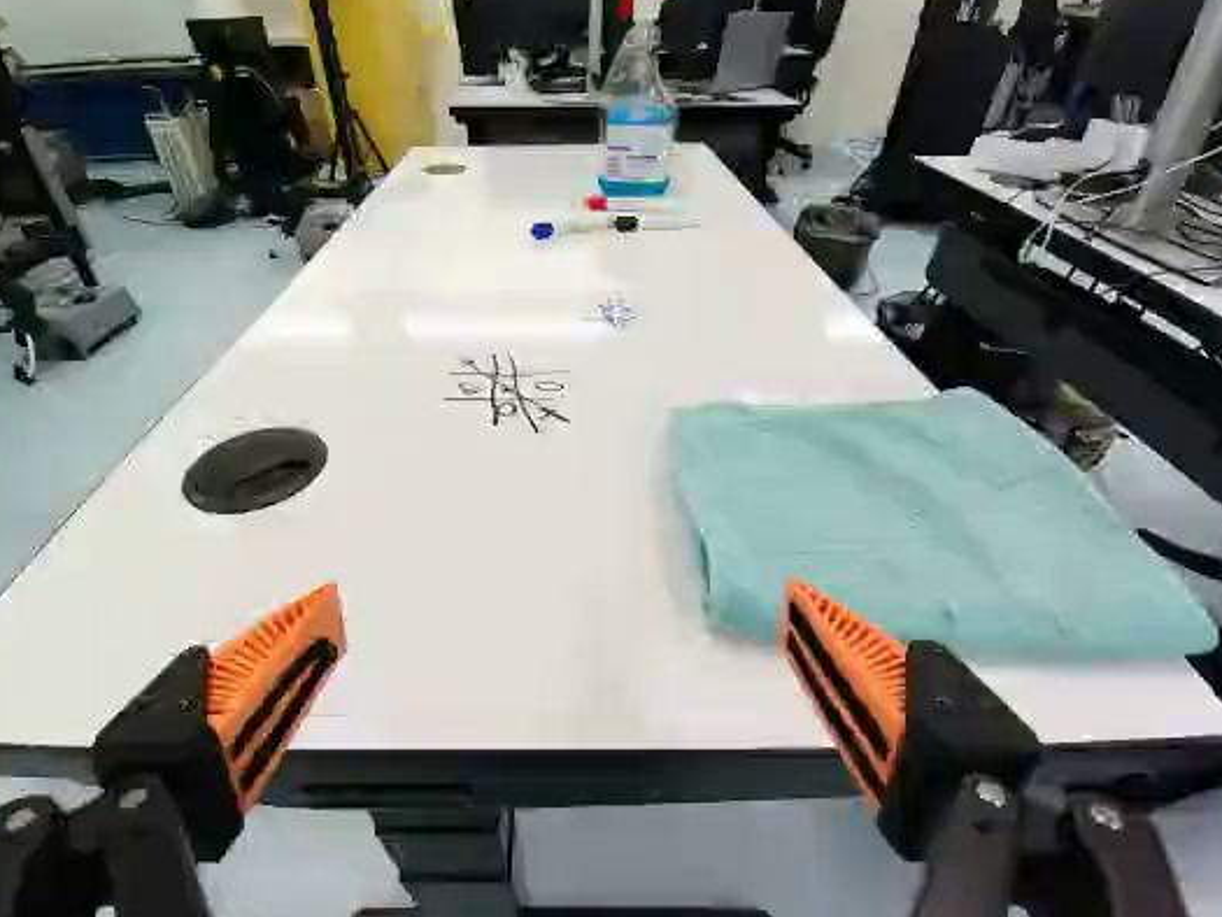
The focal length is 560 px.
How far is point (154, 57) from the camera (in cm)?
342.5
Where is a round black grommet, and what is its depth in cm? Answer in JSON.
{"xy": [257, 471], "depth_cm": 36.7}
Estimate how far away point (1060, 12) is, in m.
3.107
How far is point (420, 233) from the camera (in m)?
0.742
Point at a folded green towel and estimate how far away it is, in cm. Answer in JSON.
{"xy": [906, 510], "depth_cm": 31.1}
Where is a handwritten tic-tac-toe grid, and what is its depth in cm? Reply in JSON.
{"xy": [506, 389], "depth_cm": 44.6}
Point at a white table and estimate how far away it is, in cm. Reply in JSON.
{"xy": [466, 571], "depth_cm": 30.3}
